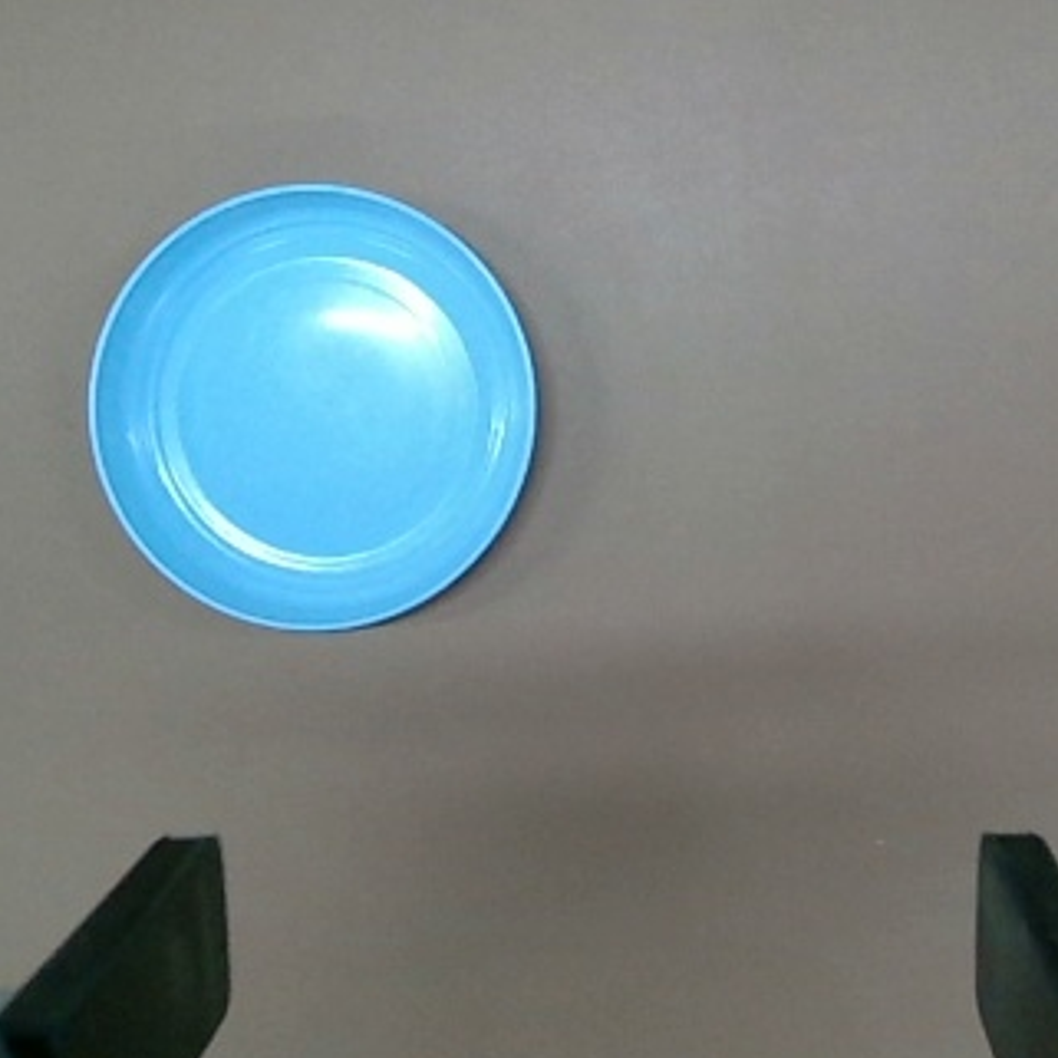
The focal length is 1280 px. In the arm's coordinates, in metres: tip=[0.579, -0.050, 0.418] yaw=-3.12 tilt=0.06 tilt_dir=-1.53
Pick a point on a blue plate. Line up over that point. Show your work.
Blue plate: pixel (314, 380)
Going straight down, the gripper lands at: (667, 490)
Offset right in the picture ≈ -0.159 m
Offset up in the picture ≈ 0.054 m
Picture right, in the arm's axes = (cos(yaw), sin(yaw)) = (cos(-3.12), sin(-3.12)) = (-1.000, -0.022)
Picture up, in the arm's axes = (-sin(yaw), cos(yaw)) = (0.022, -1.000)
Move = offset right × picture right + offset up × picture up = -0.159 × (-1.000, -0.022) + 0.054 × (0.022, -1.000) = (0.160, -0.051) m
Target = tip + move = (0.579, -0.050) + (0.160, -0.051) = (0.739, -0.101) m
Distance to move = √(0.160² + (-0.051)²) = 0.168 m
Lined up already (within 0.02 m)? 0.168 ≥ 0.02, so no
